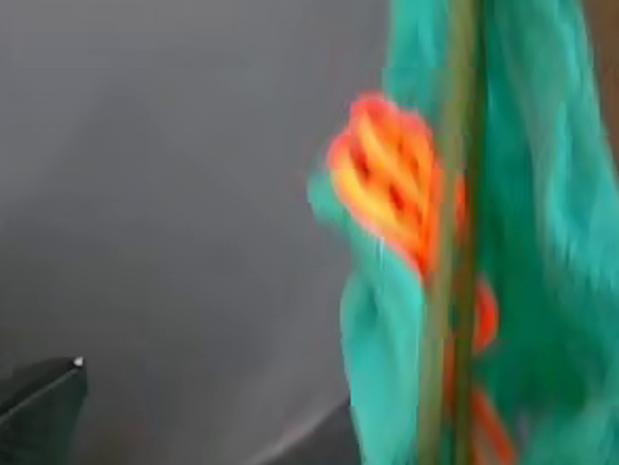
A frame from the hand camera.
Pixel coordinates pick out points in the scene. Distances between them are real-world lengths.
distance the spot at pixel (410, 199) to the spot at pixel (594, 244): 0.031 m
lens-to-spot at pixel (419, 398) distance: 0.127 m
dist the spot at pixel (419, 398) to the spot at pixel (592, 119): 0.058 m
